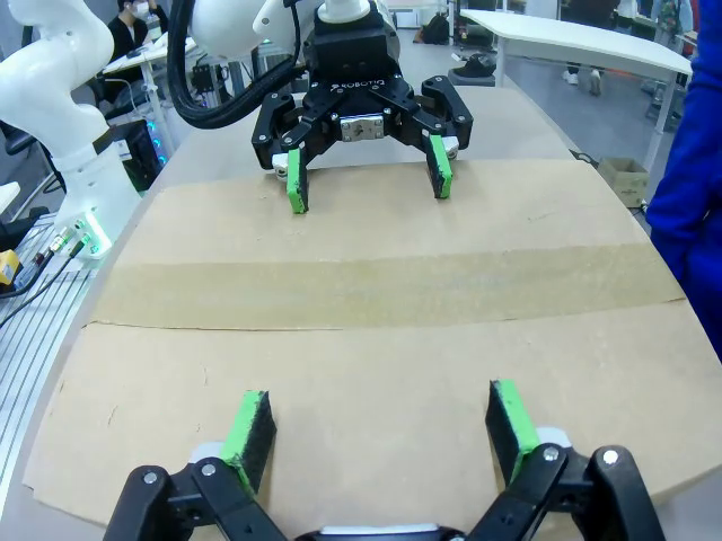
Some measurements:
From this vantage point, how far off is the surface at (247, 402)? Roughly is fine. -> The range from the camera to the surface at (247, 402) is 125 millimeters.
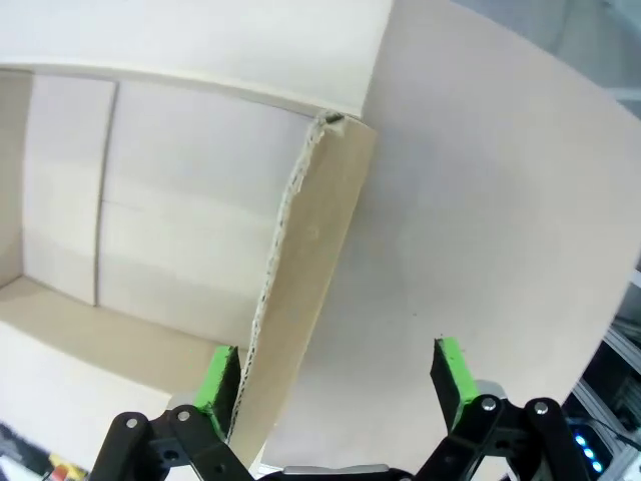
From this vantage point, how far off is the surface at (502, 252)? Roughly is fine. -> The range from the camera to the surface at (502, 252) is 337 millimeters.
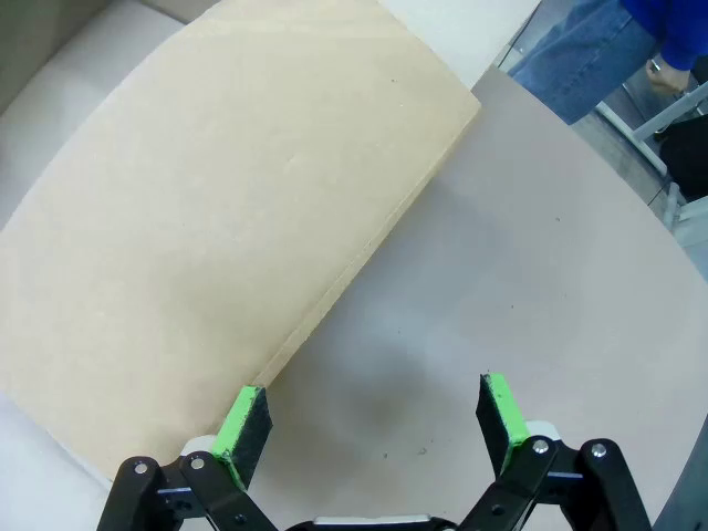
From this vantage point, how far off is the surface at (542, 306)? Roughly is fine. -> The range from the camera to the surface at (542, 306) is 279 millimeters.
